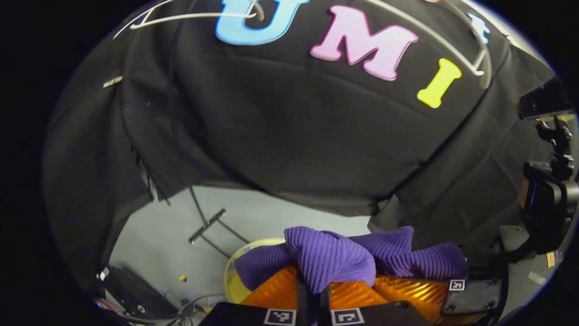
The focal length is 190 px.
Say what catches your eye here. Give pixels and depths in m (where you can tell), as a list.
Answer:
- dark box [136,305]
- yellow-rimmed hamper [234,287]
- purple ribbed garment [336,256]: 0.092 m
- grey floor [175,248]: 0.824 m

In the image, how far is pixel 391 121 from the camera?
0.666 meters

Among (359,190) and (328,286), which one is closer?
(328,286)

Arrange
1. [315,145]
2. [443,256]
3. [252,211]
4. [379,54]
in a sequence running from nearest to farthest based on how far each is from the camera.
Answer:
1. [443,256]
2. [379,54]
3. [315,145]
4. [252,211]

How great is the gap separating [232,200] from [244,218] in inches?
6.42

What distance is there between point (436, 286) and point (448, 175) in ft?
3.351

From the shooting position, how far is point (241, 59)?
0.544 meters

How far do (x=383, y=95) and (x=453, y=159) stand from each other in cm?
57.0

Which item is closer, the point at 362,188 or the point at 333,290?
the point at 333,290

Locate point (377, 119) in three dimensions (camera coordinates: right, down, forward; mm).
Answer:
(358, -212, 674)

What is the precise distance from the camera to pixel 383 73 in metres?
0.533

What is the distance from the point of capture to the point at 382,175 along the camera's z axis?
0.884 m

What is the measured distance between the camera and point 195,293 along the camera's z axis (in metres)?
0.634

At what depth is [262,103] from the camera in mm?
661

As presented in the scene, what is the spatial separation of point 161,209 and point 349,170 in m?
1.245

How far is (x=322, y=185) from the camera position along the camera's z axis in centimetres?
97.5

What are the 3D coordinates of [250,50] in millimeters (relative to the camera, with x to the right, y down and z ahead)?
(-149, -446, 515)

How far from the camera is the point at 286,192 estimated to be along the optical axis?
103.9 cm
